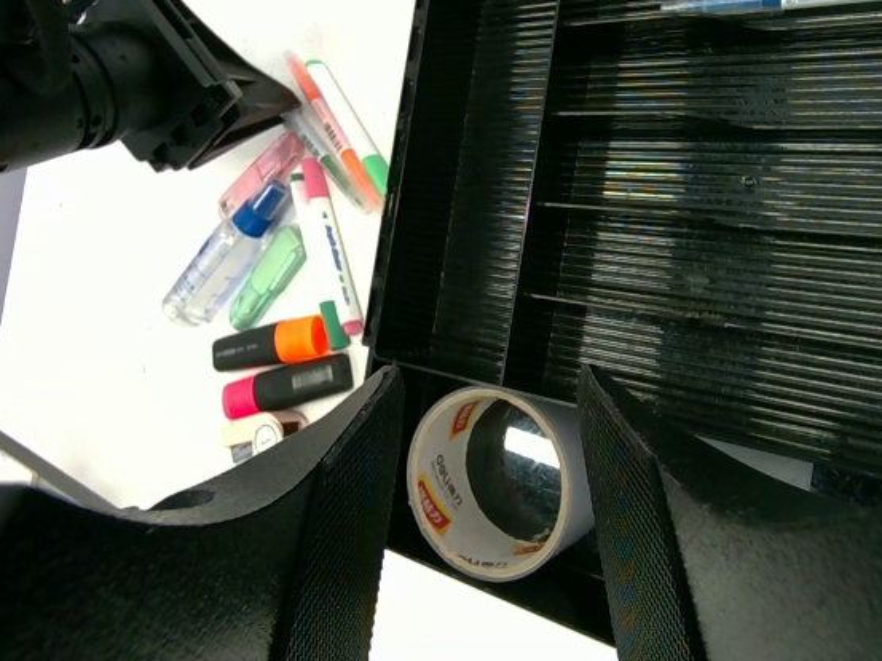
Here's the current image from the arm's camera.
<question>In the camera view, which side of the blue-capped bottle at pixel (x=212, y=278), left or right, faces toward the gripper?
[A] left
[B] right</question>
<answer>B</answer>
<question>Would you disagree or agree that, from the camera's view, the blue-capped bottle at pixel (x=212, y=278) is not on the gripper's right?
[A] disagree
[B] agree</question>
<answer>B</answer>
